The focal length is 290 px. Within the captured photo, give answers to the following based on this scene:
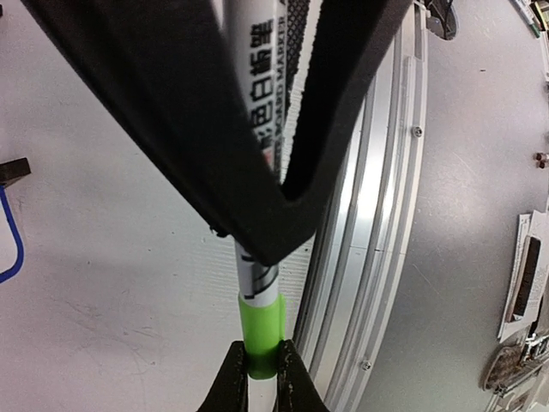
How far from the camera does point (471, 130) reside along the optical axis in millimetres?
297

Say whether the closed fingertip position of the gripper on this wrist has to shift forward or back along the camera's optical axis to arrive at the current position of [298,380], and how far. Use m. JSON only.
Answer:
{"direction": "back", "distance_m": 0.027}

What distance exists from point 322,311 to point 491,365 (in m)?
0.43

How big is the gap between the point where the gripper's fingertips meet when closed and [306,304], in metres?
0.16

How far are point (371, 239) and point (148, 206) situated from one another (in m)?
0.19

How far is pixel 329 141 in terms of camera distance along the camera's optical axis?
0.152 feet

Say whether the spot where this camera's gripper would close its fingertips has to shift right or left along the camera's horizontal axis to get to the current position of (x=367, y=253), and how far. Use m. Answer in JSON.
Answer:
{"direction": "right", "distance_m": 0.091}

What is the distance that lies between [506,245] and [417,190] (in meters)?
0.24

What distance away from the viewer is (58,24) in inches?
1.04

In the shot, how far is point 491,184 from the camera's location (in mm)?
316

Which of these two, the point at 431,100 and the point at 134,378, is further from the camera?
the point at 431,100

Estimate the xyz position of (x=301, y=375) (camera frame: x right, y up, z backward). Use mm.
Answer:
(9, -47, -69)

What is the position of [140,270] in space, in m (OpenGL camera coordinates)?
(-0.097, -0.054, -0.206)

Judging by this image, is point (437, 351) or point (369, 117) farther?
point (437, 351)

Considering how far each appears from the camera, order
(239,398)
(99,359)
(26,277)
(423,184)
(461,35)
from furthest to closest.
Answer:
1. (461,35)
2. (423,184)
3. (99,359)
4. (26,277)
5. (239,398)

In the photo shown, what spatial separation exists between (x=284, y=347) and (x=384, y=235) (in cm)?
20.3

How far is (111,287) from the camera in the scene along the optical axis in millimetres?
199

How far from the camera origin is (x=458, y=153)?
0.950 feet

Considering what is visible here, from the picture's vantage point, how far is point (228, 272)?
227 millimetres

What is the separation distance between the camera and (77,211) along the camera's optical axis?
189 mm

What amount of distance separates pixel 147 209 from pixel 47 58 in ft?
0.51

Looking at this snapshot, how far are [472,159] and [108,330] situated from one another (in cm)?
42.6

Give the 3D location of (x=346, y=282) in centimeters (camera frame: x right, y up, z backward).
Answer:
(7.1, -7.4, -24.8)

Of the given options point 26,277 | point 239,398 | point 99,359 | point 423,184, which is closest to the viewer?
point 239,398

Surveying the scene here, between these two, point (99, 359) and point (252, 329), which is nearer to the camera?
point (252, 329)

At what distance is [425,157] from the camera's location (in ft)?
0.88

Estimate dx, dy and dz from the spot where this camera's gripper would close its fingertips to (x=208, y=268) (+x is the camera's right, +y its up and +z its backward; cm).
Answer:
(-4.7, -0.1, -12.8)
